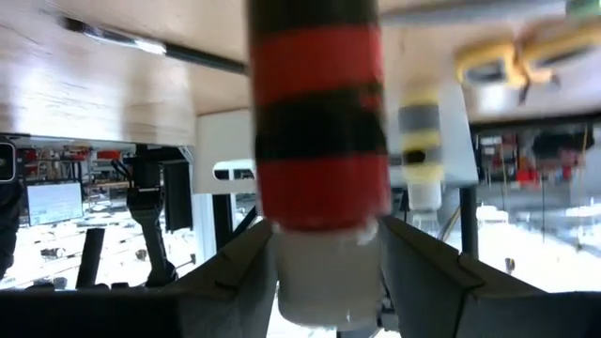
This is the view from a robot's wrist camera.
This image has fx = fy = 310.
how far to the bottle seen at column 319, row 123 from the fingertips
4.4 cm

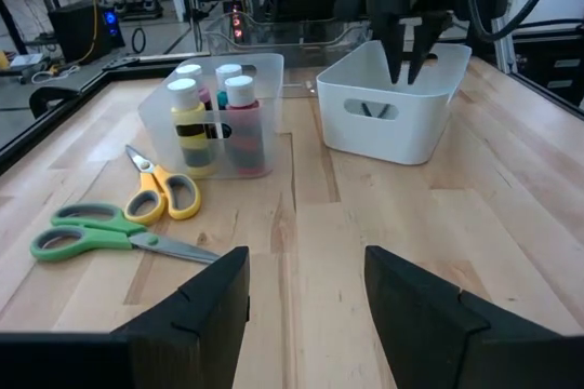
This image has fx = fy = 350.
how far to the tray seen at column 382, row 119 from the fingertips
28.2 cm

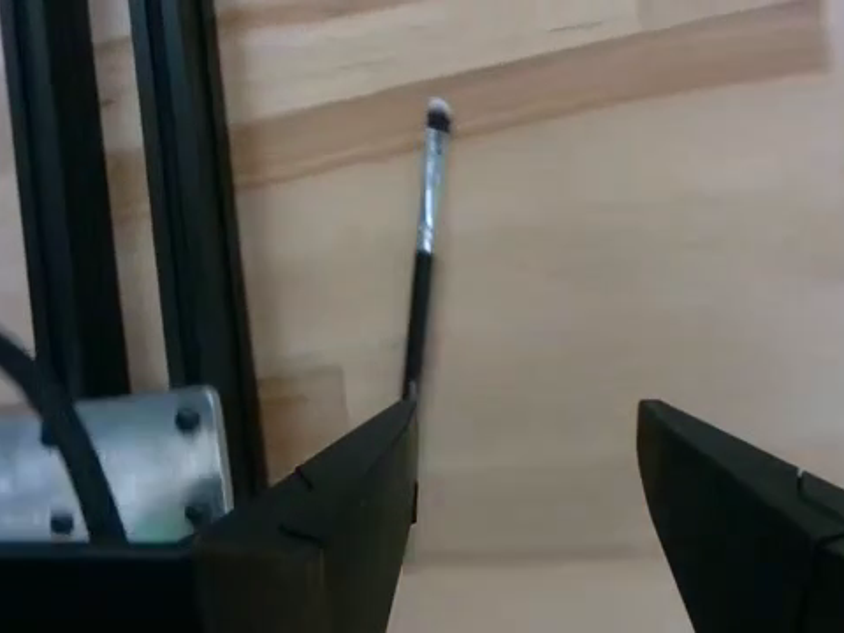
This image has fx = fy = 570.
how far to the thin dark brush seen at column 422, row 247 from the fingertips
11.0 cm

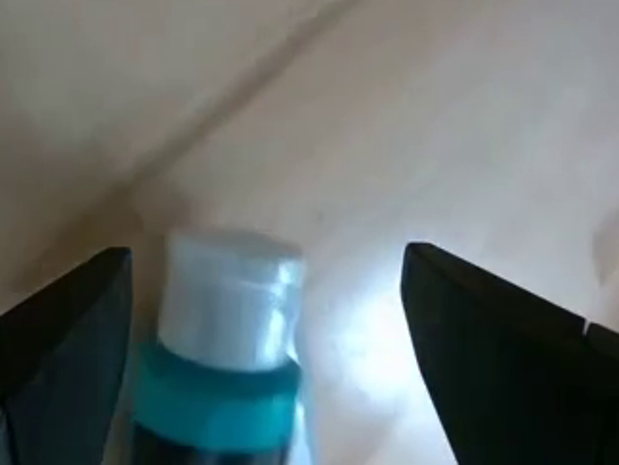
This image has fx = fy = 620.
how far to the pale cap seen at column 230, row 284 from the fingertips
1.0 cm

